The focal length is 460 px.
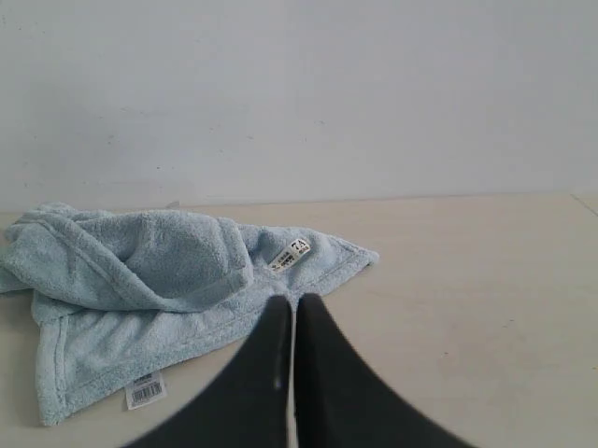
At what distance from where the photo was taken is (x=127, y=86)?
1.992ft

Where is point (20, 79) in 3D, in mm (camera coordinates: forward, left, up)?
(605, 360, 163)

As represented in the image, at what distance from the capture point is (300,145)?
645 mm

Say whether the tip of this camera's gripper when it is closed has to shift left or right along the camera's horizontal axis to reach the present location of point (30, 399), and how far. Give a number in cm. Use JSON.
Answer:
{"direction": "left", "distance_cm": 20.7}

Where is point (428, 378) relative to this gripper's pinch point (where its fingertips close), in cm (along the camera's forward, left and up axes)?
(24.3, -10.3, -10.4)

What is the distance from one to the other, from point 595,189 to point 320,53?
0.448 meters

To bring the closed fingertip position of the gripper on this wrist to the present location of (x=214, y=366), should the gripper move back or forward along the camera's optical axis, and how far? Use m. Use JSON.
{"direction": "forward", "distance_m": 0.266}

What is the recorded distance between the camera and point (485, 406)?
337 mm

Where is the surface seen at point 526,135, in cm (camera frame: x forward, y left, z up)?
(63.8, -31.5, 9.6)

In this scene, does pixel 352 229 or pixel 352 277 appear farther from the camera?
pixel 352 229

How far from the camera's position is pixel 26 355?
1.342 feet

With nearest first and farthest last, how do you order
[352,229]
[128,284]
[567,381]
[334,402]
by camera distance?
[334,402] → [567,381] → [128,284] → [352,229]

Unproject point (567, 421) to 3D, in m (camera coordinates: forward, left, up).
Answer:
(0.323, -0.188, -0.151)

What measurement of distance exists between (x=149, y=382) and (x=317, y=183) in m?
0.379

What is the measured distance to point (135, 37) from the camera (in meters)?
0.577

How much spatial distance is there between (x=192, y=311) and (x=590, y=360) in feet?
1.140

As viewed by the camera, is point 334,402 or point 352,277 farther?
point 352,277

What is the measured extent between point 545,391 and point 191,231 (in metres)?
0.341

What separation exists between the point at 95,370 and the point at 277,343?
356mm

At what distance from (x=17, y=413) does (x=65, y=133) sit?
1.325ft

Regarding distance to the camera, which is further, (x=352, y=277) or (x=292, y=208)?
(x=292, y=208)

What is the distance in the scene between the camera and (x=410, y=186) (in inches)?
26.59

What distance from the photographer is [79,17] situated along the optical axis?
56.6 cm

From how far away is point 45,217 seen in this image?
507 mm

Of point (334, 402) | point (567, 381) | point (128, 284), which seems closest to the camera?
point (334, 402)

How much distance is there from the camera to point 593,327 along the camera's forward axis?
40.8 centimetres

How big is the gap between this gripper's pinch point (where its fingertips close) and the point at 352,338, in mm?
304
